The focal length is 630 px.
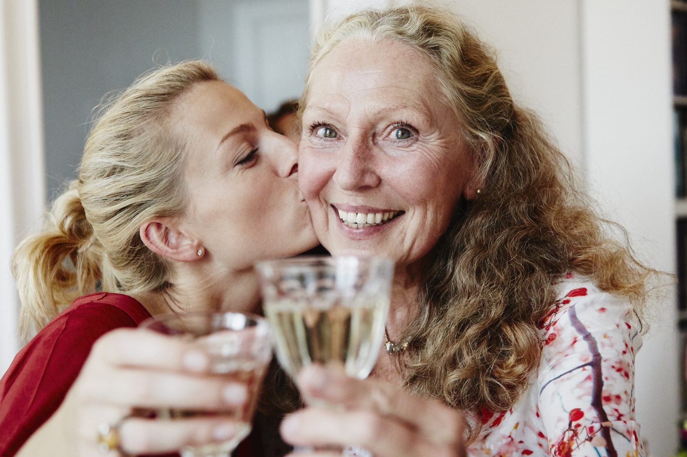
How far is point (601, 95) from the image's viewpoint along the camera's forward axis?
118 inches

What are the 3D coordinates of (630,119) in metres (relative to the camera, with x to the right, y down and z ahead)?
(1.36, -0.52, 3.00)

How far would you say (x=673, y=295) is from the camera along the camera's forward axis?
3.02 m

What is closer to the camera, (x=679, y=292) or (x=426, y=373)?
(x=426, y=373)

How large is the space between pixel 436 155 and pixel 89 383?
0.96 metres

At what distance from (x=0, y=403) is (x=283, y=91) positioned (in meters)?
2.09

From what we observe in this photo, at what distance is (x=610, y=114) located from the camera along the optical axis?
3002 millimetres

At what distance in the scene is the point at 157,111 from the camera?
1641 millimetres

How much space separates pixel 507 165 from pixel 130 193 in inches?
38.9

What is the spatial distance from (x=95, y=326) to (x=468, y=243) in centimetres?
89

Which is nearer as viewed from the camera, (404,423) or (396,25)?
(404,423)

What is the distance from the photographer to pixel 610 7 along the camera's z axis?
2.96m

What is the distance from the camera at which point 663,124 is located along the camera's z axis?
117 inches

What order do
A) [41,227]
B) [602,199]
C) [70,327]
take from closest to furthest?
[70,327] → [41,227] → [602,199]

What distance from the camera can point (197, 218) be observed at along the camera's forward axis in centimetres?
163

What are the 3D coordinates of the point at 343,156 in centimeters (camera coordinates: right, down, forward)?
(0, -16, 140)

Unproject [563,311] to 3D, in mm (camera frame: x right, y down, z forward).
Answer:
(462, 174, 1326)

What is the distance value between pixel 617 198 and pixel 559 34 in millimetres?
827

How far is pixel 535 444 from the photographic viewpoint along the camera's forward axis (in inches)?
53.0

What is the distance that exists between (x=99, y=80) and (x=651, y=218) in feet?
8.34

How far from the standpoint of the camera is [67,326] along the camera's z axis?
1.22 m

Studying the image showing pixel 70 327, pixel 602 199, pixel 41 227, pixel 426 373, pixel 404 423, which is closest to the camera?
pixel 404 423
